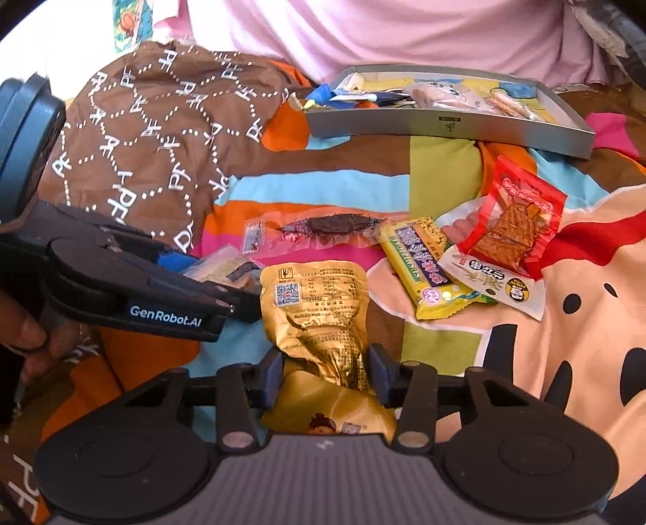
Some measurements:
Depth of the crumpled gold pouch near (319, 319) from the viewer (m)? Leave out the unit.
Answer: 0.137
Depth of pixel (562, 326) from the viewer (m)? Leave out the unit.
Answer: 0.141
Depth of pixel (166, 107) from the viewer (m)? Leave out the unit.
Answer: 0.324
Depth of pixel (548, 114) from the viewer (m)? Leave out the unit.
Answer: 0.305
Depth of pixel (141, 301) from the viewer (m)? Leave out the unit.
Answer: 0.098
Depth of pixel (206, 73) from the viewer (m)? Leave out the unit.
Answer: 0.341
